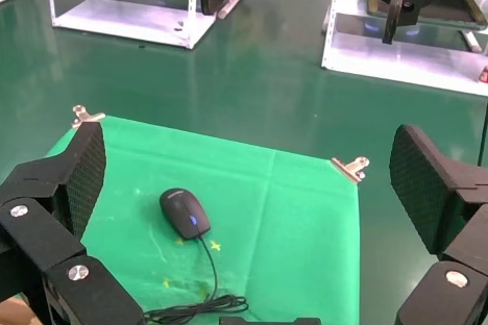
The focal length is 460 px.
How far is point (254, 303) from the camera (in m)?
0.618
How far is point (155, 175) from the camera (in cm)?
83.4
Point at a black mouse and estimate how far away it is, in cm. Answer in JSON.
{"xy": [180, 205], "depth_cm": 71.9}
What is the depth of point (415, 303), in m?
0.079
